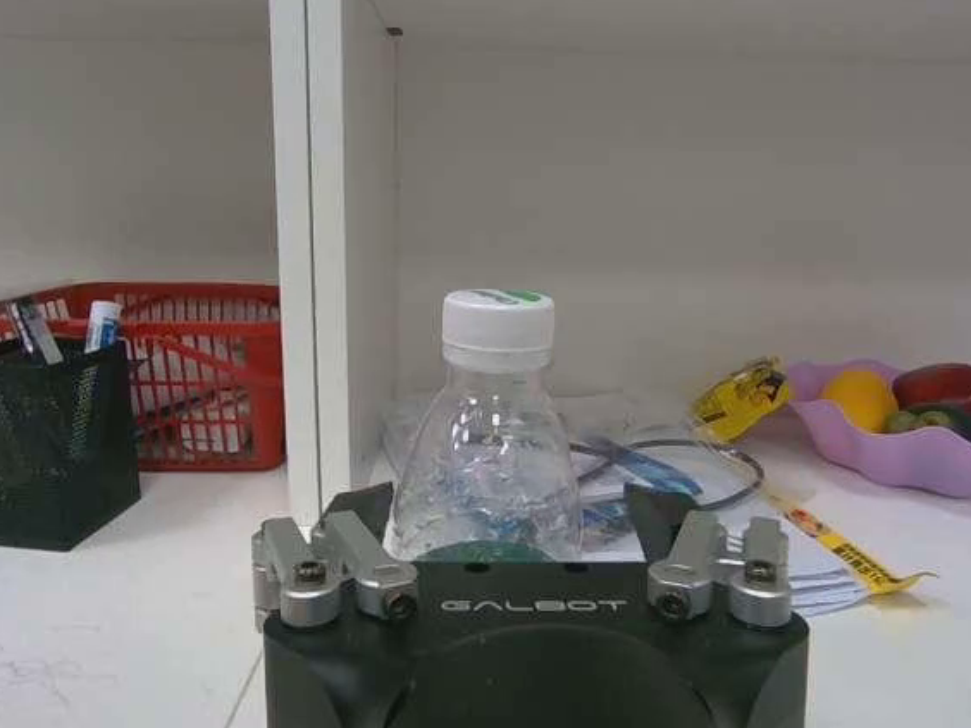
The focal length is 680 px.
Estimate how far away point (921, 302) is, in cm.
62.1
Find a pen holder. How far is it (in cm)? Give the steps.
Pixel: (37, 441)
Edges: (28, 357), (51, 549)
Size in the image = √((51 - 28)² + (549 - 357)²) = 193 px
True size ≈ 11.2 cm
Distance from the camera = focal length × true size / size in the image = 680 × 11.2 / 193 = 39.5 cm
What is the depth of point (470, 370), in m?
0.189
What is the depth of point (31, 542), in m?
0.383
